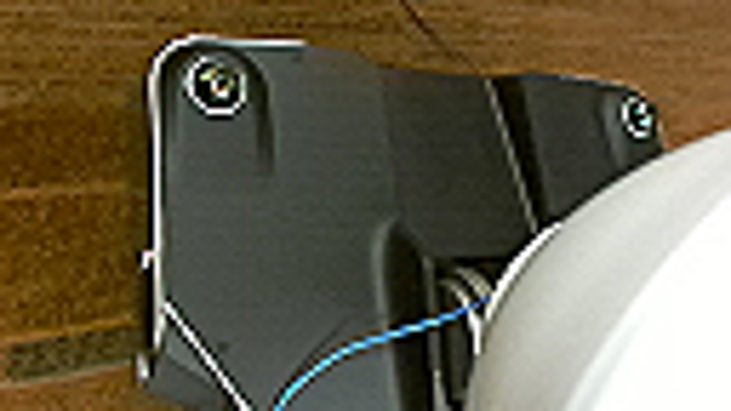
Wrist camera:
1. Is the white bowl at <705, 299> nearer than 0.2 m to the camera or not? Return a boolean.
True
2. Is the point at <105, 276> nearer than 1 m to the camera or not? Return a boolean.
True
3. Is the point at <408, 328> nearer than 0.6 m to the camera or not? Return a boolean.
True
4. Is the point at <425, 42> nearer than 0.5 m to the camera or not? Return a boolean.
False
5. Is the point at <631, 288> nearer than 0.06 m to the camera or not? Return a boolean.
False
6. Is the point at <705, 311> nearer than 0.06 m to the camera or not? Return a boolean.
False
